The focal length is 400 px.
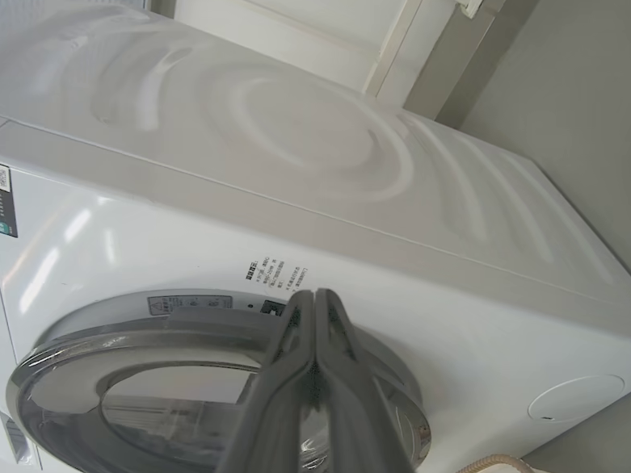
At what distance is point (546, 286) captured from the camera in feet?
1.285

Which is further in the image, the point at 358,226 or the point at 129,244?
the point at 358,226

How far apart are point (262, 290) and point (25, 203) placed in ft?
0.584

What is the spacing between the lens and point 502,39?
2.911 ft

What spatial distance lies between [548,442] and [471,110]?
72.7 centimetres

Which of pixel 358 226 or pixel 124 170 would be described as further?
pixel 358 226

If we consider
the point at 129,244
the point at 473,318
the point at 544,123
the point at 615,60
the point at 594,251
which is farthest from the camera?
the point at 544,123

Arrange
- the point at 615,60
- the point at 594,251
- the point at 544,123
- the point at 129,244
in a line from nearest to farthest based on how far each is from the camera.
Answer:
the point at 129,244 < the point at 594,251 < the point at 615,60 < the point at 544,123

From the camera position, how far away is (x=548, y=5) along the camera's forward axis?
815 millimetres

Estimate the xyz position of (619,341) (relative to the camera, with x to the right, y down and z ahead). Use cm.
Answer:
(28.8, 9.9, 38.4)

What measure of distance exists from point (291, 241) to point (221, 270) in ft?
0.186

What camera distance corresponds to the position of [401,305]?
13.16 inches

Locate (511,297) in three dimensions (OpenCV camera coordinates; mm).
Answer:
(171, 53, 356)

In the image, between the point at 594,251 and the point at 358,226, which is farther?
the point at 594,251

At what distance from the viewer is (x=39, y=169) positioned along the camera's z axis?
259 millimetres

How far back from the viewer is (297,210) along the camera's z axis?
0.332m

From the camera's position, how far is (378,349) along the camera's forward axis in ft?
1.182

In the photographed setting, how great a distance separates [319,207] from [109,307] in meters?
0.192

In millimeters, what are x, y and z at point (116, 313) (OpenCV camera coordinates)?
(-161, 62, 318)

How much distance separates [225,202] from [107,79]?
0.186 meters

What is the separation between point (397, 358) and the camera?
0.384 m

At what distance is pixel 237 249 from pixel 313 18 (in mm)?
850

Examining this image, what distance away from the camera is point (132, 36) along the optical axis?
45.8 cm
